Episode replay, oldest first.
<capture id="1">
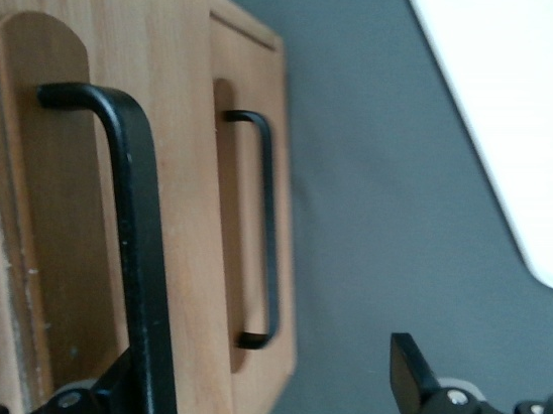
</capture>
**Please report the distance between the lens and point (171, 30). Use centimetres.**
roughly 19.5 cm

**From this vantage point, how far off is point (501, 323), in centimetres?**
roughly 34.7 cm

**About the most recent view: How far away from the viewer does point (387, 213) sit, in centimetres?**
roughly 37.0 cm

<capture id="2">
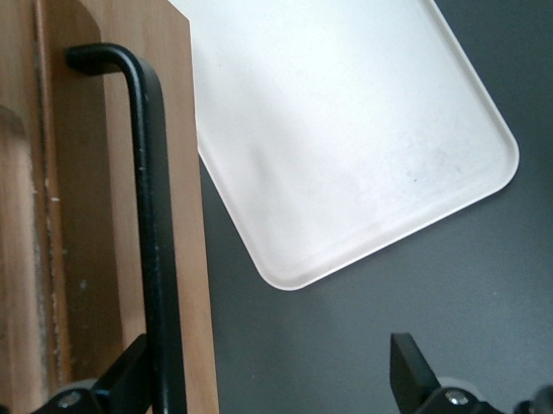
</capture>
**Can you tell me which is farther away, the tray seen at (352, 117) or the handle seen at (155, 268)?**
the tray

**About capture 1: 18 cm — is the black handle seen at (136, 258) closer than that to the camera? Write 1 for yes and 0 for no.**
1

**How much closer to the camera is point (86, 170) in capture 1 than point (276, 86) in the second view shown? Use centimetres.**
26.3 cm

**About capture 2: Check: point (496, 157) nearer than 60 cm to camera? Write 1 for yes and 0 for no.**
1

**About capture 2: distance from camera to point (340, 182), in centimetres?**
roughly 39.4 cm

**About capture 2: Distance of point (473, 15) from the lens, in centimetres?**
roughly 35.8 cm

